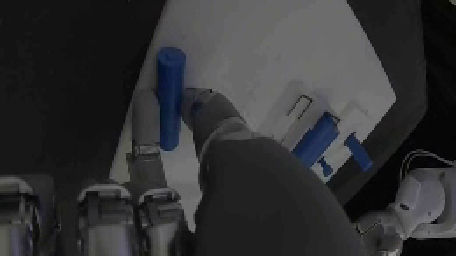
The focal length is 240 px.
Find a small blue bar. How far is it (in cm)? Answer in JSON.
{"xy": [171, 60], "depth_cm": 11.4}
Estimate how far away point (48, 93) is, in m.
0.11
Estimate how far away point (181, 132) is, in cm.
16.2
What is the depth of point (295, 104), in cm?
17.6
